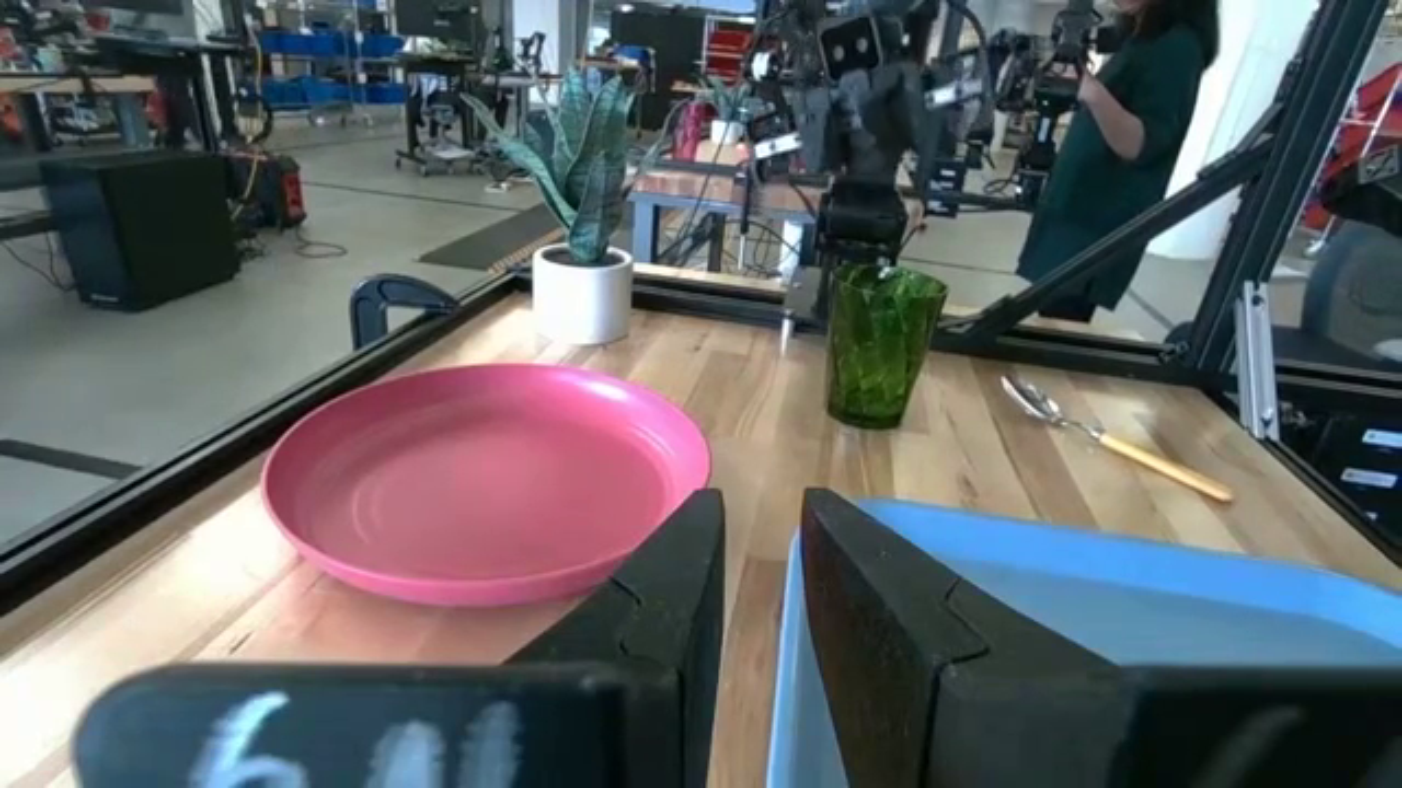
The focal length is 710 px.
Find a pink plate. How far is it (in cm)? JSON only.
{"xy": [469, 484], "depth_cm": 43.7}
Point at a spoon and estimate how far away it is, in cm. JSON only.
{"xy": [1039, 406], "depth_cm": 62.4}
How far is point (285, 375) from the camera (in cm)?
244.5
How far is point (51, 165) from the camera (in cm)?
257.7
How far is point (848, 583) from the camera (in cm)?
8.1
